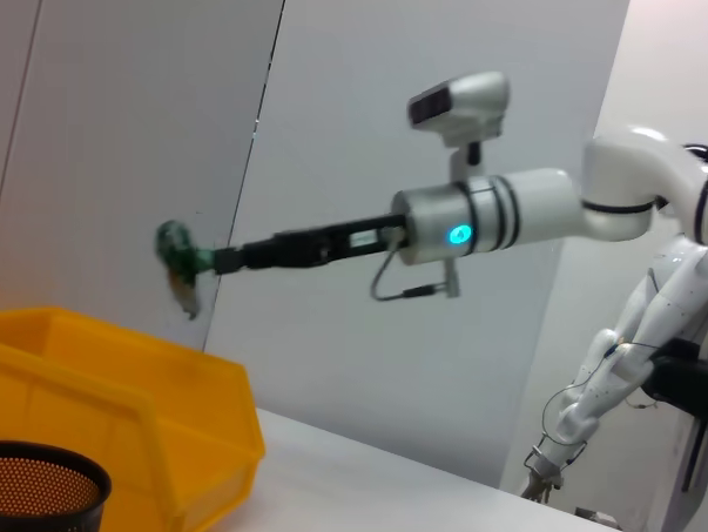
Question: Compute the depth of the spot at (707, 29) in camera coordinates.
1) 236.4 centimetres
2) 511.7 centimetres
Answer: 1

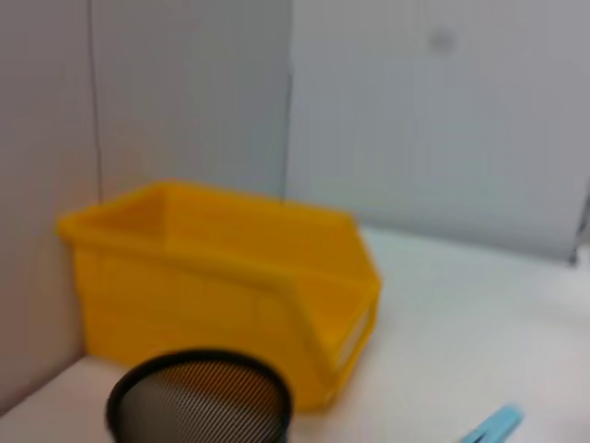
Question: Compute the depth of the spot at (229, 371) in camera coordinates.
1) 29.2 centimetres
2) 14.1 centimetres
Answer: 1

